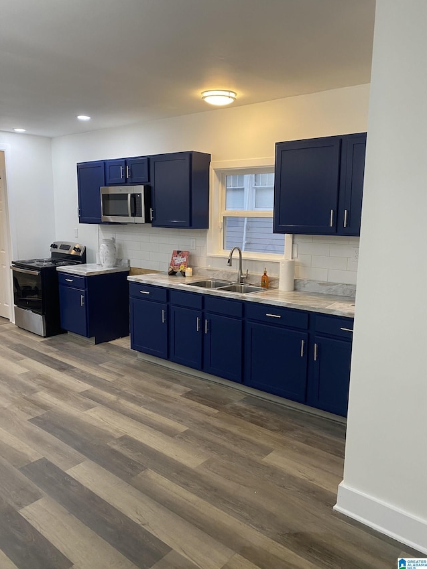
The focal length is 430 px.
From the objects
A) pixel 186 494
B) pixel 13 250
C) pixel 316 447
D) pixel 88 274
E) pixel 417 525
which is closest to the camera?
pixel 417 525

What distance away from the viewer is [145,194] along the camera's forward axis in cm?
465

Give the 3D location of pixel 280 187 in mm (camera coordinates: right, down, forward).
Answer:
(560, -812, 3620)

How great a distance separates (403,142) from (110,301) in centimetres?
402

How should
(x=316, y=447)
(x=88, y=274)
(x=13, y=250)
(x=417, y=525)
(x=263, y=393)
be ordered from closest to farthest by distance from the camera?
(x=417, y=525) < (x=316, y=447) < (x=263, y=393) < (x=88, y=274) < (x=13, y=250)

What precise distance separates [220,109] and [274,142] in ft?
2.47

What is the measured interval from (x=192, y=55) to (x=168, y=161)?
1652mm

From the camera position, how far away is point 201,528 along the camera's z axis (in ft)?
7.13

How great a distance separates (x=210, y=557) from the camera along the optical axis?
1987 millimetres

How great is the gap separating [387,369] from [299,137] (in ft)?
7.92

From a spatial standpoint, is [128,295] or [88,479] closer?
[88,479]

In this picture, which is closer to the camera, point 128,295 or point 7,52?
point 7,52

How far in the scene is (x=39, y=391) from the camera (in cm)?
384

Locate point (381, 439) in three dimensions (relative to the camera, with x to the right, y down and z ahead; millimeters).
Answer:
(839, 775, 2162)

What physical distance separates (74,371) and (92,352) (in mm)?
586

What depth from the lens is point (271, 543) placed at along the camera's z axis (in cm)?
208

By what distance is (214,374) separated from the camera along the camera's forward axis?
3.95 meters

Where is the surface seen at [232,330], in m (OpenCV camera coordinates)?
(0.17, 0.39, 3.73)

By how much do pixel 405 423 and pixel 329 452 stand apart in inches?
37.1

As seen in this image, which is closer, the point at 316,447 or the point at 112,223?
the point at 316,447

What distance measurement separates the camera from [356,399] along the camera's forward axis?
223cm

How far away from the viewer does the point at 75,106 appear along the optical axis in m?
4.27

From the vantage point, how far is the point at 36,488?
248 cm
